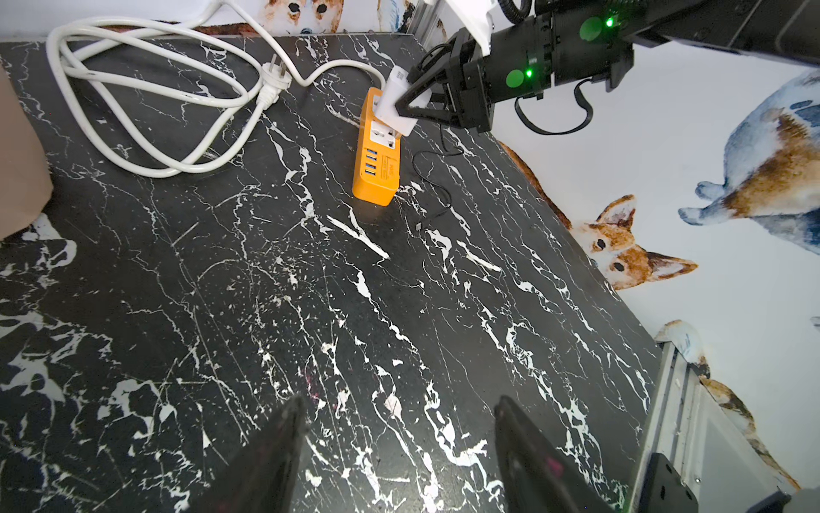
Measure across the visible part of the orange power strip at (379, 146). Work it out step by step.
Actual size ~ 5.2 cm
Opposite edges: (358, 144), (399, 149)
Apparent size = sqrt((399 - 358)**2 + (149 - 144)**2) = 41 px
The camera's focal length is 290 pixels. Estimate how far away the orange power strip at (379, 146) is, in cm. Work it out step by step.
Distance = focal length * actual size / apparent size = 290 * 5.2 / 41 = 36.8 cm
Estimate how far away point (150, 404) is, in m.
0.198
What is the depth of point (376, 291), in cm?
30.3
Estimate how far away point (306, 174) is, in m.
0.327
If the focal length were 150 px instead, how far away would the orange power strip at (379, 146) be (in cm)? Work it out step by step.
Distance = focal length * actual size / apparent size = 150 * 5.2 / 41 = 19.0 cm
